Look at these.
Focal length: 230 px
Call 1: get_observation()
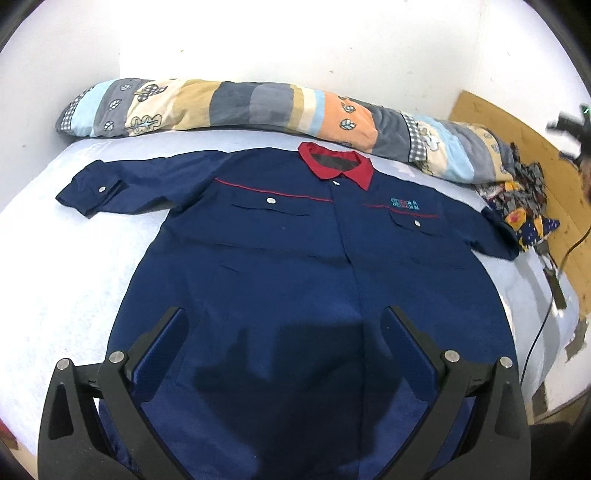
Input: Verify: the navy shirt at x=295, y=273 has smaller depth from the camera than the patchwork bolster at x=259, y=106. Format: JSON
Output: {"answer": true}
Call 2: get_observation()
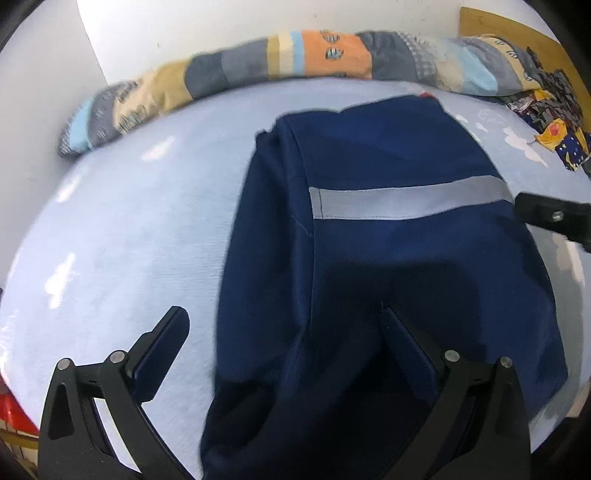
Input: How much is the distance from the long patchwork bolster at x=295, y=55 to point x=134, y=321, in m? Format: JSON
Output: {"answer_m": 0.586}
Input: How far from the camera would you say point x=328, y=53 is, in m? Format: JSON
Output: {"answer_m": 0.394}
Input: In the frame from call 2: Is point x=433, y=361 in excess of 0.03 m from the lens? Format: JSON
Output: {"answer": true}
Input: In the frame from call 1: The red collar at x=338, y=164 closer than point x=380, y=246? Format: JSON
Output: {"answer": false}
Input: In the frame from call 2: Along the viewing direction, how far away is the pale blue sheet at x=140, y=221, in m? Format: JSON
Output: {"answer_m": 0.240}
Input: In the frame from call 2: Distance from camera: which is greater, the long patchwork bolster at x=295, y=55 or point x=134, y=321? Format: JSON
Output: {"answer": "long patchwork bolster at x=295, y=55"}
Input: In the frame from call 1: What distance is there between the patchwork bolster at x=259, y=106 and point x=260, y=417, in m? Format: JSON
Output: {"answer_m": 0.619}
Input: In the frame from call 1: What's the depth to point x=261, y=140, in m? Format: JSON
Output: {"answer_m": 0.538}
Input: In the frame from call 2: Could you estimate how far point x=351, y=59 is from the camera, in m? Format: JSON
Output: {"answer_m": 0.392}
